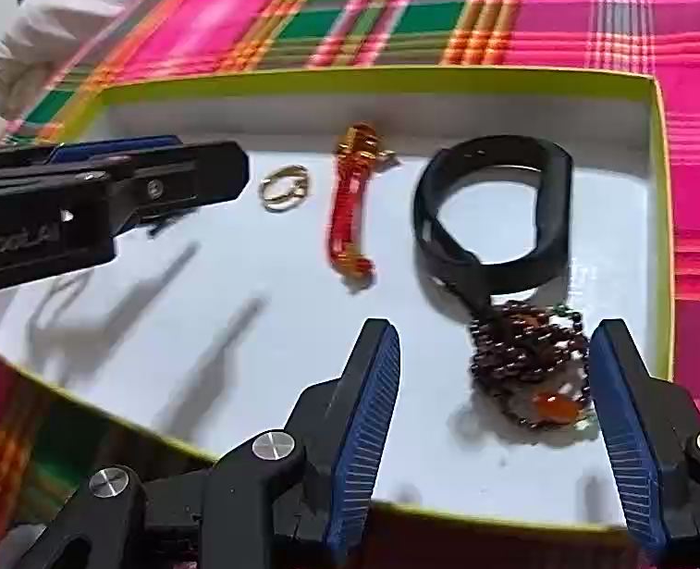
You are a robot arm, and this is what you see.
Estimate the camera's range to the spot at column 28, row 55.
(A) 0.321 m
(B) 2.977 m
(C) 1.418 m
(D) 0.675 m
D

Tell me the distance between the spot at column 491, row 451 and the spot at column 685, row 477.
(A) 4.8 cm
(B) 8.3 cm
B

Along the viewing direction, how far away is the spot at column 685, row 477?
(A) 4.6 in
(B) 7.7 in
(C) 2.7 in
C

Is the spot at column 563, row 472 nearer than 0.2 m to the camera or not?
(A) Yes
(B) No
A

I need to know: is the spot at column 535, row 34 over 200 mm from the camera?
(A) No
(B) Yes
B

